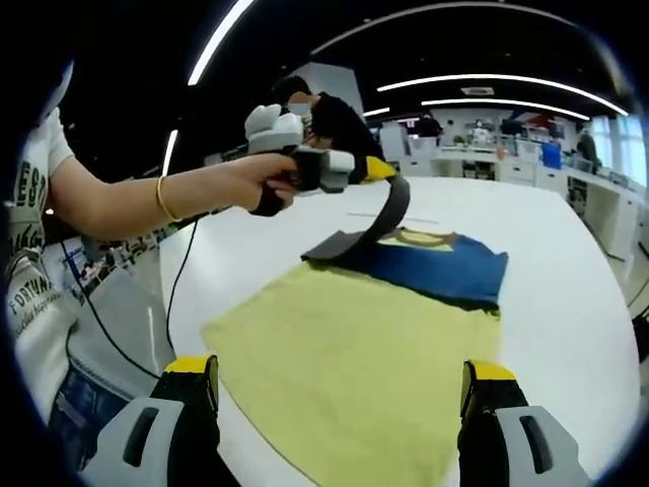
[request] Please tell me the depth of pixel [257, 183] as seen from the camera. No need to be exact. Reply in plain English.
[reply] The distance from the camera to pixel [257, 183] is 23 centimeters.
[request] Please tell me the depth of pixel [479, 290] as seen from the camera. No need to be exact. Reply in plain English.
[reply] The distance from the camera to pixel [479, 290] is 24 centimeters.
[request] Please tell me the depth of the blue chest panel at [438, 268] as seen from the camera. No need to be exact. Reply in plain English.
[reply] The distance from the camera to the blue chest panel at [438, 268] is 31 centimeters.
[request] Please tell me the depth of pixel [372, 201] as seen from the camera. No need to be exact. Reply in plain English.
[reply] The distance from the camera to pixel [372, 201] is 72 centimeters.
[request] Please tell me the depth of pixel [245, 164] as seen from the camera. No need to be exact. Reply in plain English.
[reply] The distance from the camera to pixel [245, 164] is 21 centimeters.
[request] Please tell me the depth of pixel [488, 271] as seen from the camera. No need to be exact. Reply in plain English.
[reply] The distance from the camera to pixel [488, 271] is 26 centimeters.
